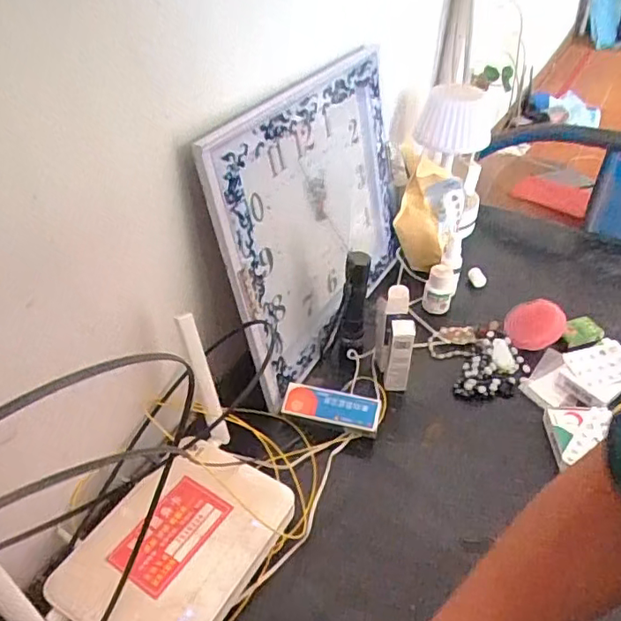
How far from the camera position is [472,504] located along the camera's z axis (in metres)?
0.583

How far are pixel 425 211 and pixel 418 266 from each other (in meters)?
0.086

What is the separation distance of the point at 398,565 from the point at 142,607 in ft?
0.751

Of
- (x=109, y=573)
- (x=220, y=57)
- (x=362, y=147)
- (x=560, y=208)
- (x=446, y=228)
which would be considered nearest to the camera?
(x=109, y=573)

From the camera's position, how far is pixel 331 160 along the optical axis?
0.715 metres

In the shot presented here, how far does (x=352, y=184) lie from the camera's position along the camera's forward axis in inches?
31.20

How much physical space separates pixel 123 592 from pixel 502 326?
54.8 centimetres

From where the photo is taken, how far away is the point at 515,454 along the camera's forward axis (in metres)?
0.633

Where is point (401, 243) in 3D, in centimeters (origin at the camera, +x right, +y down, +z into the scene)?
(14.2, -10.4, 89.0)

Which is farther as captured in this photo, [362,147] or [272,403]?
[362,147]

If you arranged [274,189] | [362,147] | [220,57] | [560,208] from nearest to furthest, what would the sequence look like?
[274,189] → [362,147] → [220,57] → [560,208]

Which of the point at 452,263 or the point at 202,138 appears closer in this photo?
the point at 202,138

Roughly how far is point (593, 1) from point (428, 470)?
8.023 feet

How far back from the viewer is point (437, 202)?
85.9 cm

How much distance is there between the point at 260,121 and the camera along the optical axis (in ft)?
1.823

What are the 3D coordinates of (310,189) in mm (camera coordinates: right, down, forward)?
(1, -147, 693)

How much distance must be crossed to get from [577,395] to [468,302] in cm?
23.0

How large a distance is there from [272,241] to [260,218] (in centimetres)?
3.5

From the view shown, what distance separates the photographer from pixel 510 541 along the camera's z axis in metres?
0.372

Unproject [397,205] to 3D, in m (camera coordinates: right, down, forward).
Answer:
(0.138, -0.166, 0.904)

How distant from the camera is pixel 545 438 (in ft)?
2.120

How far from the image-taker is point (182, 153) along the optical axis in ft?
1.678

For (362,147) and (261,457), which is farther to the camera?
(362,147)
